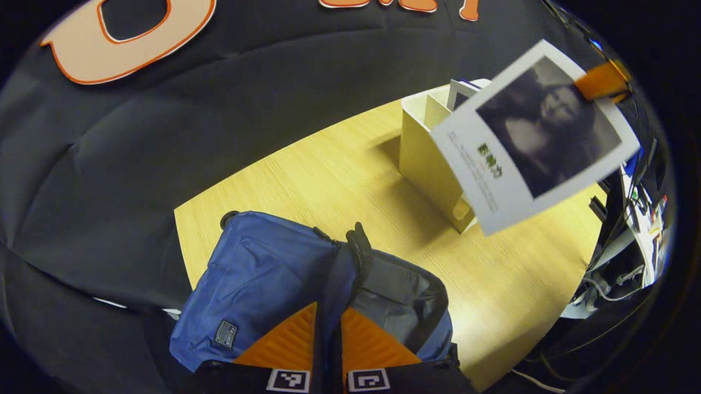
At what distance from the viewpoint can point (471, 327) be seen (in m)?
0.307

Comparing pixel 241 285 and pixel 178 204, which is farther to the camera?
pixel 178 204

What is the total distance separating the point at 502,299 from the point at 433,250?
184mm

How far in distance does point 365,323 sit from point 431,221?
1.200 ft

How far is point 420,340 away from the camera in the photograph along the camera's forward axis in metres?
0.273

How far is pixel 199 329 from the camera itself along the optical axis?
215 millimetres

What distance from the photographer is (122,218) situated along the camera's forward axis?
33.8cm

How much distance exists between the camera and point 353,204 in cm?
47.0

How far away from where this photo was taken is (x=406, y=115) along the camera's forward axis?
1.268ft

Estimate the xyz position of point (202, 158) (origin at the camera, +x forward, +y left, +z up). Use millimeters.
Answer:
(433, 319, 103)

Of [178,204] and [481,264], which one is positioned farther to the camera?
[178,204]

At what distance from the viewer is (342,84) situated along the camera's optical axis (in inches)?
19.31

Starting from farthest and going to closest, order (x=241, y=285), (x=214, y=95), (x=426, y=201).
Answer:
(x=426, y=201) > (x=214, y=95) > (x=241, y=285)

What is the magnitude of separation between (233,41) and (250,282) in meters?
0.429

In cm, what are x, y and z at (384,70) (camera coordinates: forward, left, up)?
(51.5, -9.9, 36.4)

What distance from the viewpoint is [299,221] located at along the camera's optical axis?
44.9 cm

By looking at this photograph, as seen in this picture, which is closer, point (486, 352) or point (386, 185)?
point (486, 352)

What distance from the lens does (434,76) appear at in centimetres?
61.2

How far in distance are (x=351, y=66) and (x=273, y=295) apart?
1.721 ft

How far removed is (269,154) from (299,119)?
0.129 m

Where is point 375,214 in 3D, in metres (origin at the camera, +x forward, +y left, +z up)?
(0.454, -0.049, -0.038)

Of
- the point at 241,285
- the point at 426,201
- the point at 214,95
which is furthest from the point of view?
the point at 426,201

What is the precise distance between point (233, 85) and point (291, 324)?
432 mm
